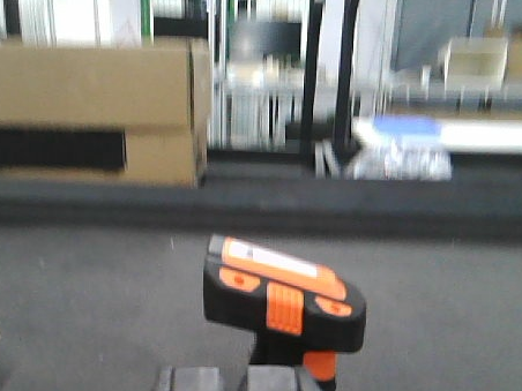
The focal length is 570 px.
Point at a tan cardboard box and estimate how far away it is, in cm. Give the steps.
Pixel: (13, 107)
Endpoints: (52, 47), (53, 176)
Size in the image = √((53 − 52)² + (176 − 47)²) = 129 px
Physical size ≈ 20.4 cm
Depth = focal length × physical size / size in the image = 570 × 20.4 / 129 = 90.1 cm
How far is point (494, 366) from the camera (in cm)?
56.5
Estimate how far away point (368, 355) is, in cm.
58.0
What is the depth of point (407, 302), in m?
0.693
